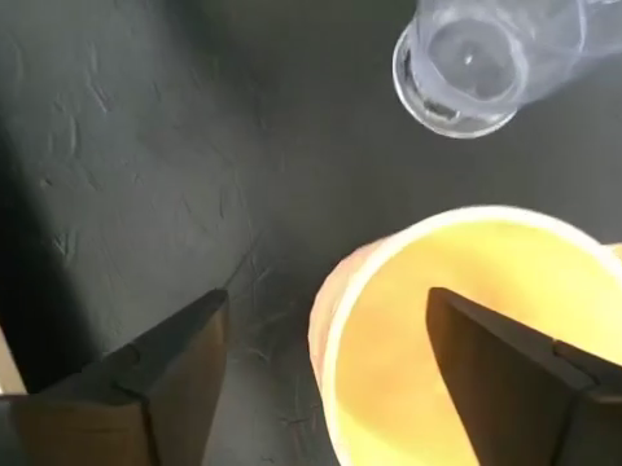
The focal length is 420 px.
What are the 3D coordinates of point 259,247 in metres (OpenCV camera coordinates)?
(-0.023, 0.007, 0.189)

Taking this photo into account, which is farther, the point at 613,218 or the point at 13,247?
the point at 613,218

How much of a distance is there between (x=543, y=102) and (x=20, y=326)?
26.3 centimetres

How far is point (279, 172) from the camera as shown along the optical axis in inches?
7.61

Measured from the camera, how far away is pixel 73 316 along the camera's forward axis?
18.0 centimetres

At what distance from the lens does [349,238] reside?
0.632 ft

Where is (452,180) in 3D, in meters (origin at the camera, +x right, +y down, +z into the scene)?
(0.066, -0.024, 0.199)

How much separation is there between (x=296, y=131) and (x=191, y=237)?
0.225ft

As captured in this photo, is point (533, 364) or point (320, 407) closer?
point (533, 364)

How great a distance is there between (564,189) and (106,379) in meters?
0.211

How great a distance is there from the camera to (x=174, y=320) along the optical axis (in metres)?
0.083

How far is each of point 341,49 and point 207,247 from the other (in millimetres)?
113

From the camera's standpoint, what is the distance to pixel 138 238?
0.186 metres

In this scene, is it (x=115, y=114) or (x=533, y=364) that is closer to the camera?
(x=533, y=364)

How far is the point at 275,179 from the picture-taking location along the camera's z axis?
19.3 centimetres

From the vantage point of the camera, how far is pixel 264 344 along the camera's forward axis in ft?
0.608

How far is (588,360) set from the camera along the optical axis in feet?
0.225
